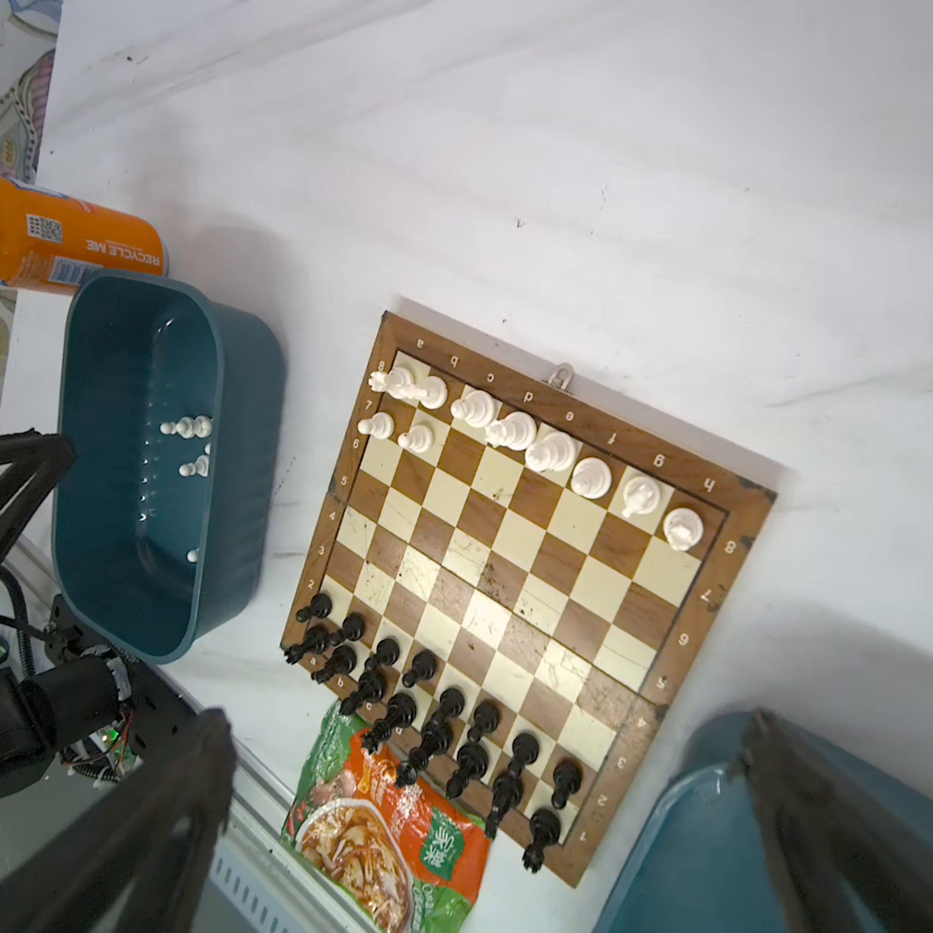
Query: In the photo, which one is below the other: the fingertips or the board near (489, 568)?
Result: The fingertips appear below the board near (489, 568) in the photo.
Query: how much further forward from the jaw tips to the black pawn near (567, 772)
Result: Approx. 11.9 cm.
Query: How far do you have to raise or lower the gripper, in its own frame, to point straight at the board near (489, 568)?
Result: Go 11.3 cm down.
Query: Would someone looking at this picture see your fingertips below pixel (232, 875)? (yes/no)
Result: No.
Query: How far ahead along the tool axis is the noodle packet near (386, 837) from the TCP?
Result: Roughly 14.4 cm.
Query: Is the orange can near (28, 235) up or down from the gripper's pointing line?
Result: You'd move up.
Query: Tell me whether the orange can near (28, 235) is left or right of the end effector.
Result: Should be left.
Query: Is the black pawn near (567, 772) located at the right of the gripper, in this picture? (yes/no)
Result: Yes.
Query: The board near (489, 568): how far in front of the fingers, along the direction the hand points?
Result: 18.1 cm or so.
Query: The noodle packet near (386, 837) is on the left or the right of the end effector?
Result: That's left.
